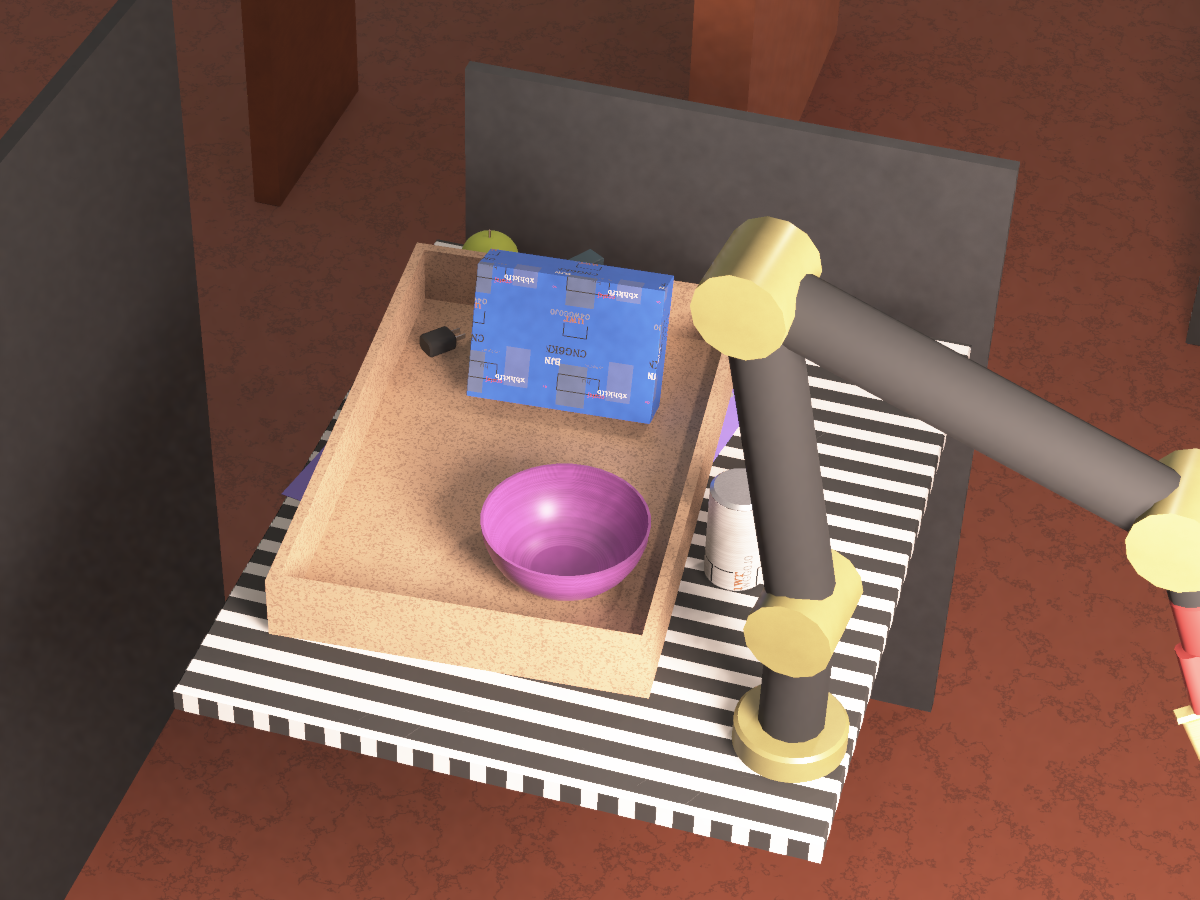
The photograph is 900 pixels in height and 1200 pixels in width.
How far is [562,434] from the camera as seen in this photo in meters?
2.950

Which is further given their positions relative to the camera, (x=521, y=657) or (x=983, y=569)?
(x=983, y=569)

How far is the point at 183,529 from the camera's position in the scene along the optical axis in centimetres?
355.0

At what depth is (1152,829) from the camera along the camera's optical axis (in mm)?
3547

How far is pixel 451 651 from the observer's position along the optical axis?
266.0 centimetres

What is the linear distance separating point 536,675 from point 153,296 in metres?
0.894

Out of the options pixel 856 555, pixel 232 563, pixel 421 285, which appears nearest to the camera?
pixel 856 555

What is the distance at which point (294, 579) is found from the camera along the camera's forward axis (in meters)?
2.653

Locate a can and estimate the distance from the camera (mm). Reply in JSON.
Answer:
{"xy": [731, 534], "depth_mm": 2711}

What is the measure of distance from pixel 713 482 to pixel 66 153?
833mm

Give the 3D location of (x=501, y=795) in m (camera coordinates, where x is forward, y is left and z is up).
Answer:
(3.560, 0.134, -0.471)

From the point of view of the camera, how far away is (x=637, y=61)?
4989 millimetres

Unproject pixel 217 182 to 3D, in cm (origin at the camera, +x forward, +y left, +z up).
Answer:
(464.3, 67.9, 47.5)

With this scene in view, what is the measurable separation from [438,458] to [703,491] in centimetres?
29.9

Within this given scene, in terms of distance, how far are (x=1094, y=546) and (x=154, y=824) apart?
1.475 meters

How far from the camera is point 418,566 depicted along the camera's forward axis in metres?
2.778

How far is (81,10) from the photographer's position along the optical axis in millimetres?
5071

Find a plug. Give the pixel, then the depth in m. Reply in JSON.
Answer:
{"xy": [440, 341], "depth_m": 3.039}

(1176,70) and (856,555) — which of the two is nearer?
(856,555)
